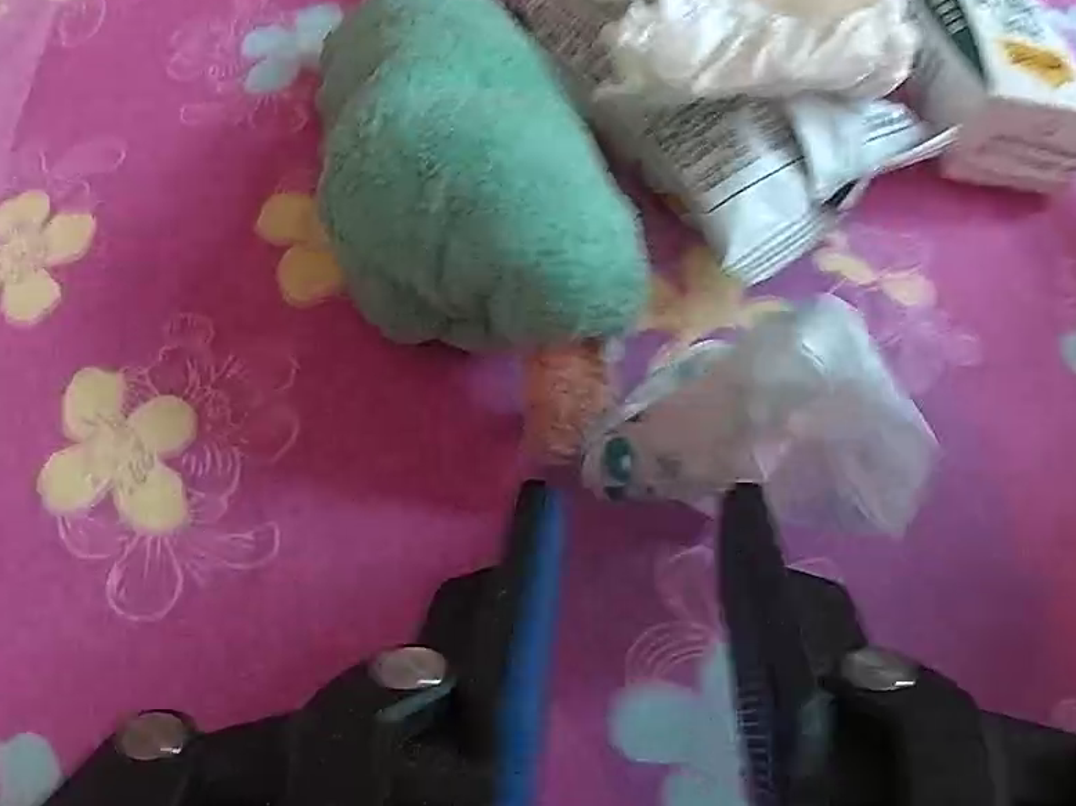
required jaw opening for the teal plush toy = 5.2 centimeters.
distance from the plastic wrapper at (797, 405) to the teal plush toy at (475, 212) = 6.1 centimeters.
the teal plush toy range from camera = 13.9 centimeters.
